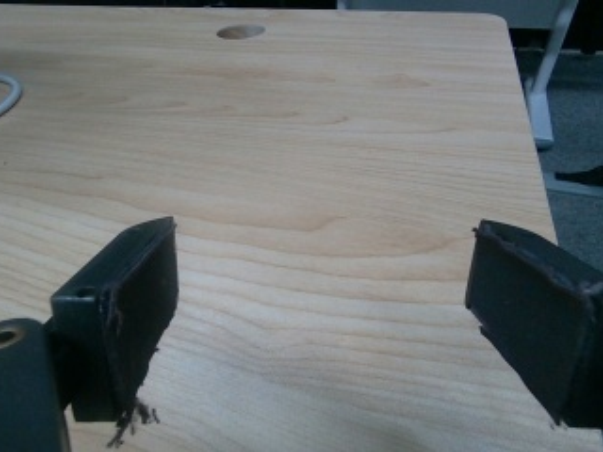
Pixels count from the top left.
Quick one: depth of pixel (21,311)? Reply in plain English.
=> It's about 15.6cm away.
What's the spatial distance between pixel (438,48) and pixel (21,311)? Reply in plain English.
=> It's about 35.3cm.
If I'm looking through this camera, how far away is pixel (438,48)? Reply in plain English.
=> Around 35.3cm.
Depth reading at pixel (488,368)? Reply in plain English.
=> Estimated at 13.5cm.
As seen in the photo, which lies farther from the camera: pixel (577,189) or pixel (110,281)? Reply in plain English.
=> That would be pixel (577,189).
